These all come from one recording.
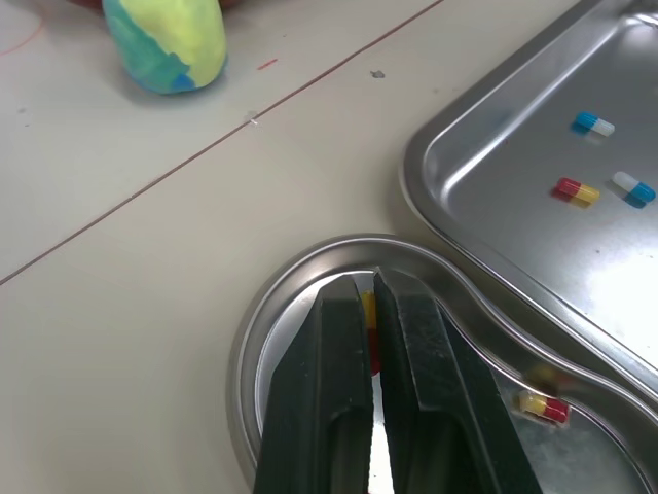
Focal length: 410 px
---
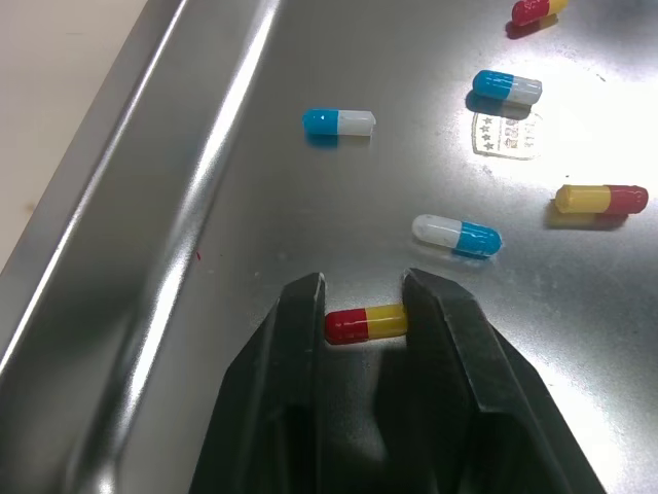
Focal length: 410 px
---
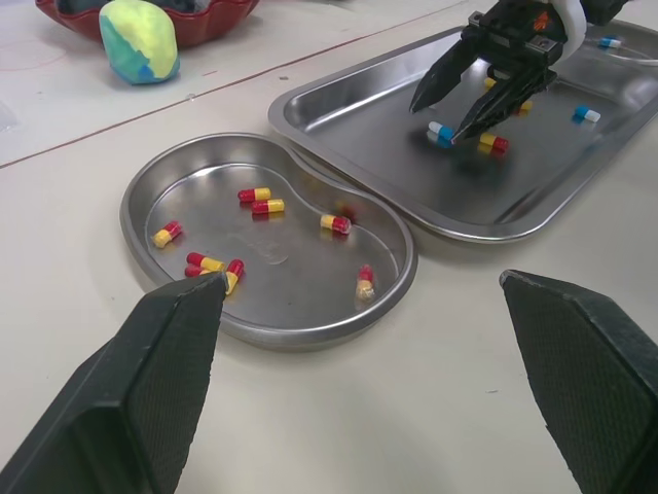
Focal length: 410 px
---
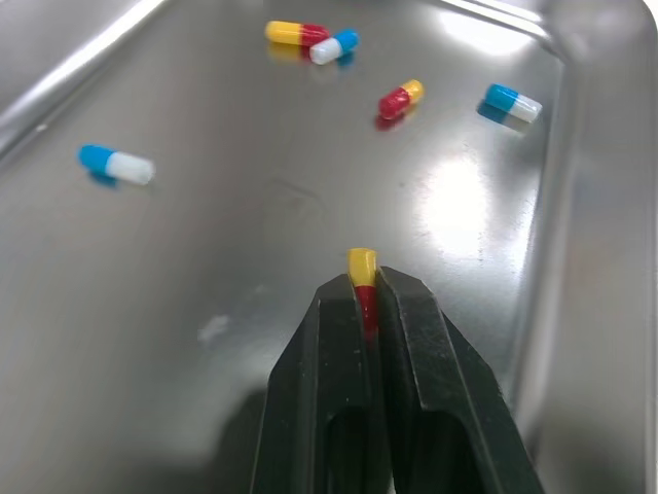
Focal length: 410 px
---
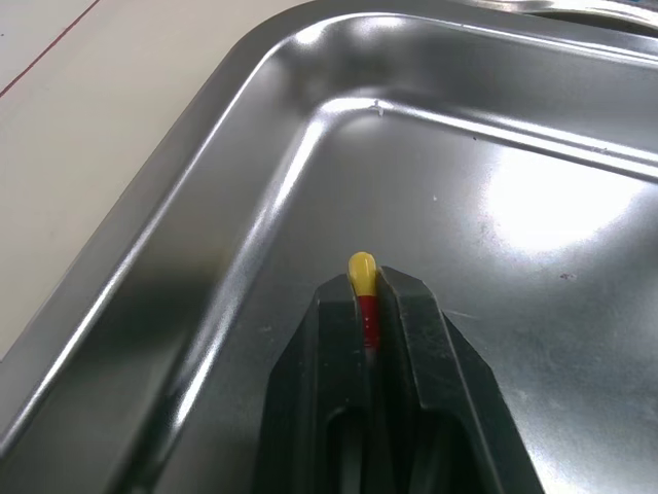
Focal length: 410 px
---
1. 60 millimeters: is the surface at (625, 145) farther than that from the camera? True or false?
True
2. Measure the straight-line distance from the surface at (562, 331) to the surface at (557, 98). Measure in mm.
That's roughly 70 millimeters.
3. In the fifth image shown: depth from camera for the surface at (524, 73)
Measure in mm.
120 millimeters, roughly.
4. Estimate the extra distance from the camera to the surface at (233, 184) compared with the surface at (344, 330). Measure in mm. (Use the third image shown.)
Around 99 millimeters deeper.
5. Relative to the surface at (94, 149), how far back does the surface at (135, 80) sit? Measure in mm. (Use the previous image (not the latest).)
The surface at (135, 80) is 22 millimeters farther back.
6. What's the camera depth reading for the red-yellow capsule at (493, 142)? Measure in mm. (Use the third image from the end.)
The camera is 303 millimeters from the red-yellow capsule at (493, 142).
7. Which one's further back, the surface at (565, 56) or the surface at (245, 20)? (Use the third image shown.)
I'd go with the surface at (245, 20).
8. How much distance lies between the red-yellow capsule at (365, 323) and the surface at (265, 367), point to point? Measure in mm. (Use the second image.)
Close to 35 millimeters.
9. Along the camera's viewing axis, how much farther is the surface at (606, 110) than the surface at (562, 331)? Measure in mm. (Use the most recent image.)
My estimate is 20 millimeters.
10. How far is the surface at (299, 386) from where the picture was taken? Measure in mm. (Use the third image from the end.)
About 169 millimeters.
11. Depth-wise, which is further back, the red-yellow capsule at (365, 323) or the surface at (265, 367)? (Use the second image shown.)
Looks like the red-yellow capsule at (365, 323).
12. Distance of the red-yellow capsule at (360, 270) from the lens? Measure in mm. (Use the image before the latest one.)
About 103 millimeters from the camera.
